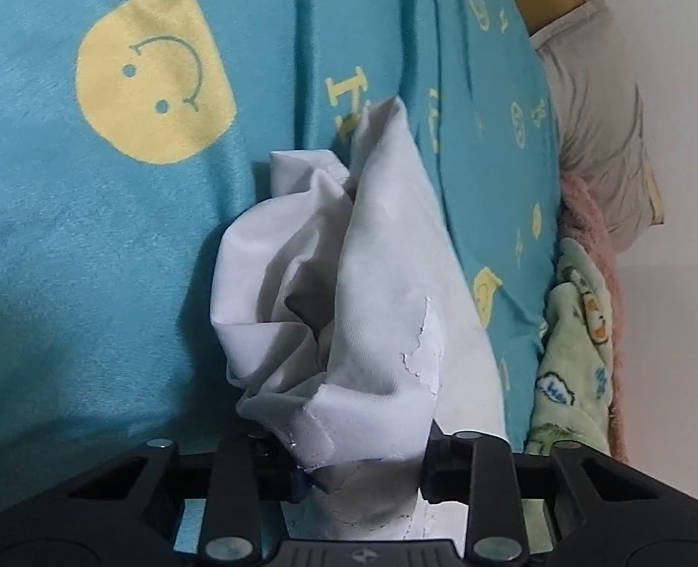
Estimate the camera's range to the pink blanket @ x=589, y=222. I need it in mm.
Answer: about 946 mm
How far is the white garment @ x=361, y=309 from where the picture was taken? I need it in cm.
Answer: about 13 cm
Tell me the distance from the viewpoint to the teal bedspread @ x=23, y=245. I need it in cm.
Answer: about 11 cm
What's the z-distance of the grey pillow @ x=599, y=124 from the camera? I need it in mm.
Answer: about 928 mm
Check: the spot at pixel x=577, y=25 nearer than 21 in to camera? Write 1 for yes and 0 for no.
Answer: 0
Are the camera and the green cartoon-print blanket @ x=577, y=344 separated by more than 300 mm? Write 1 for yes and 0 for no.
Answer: 1
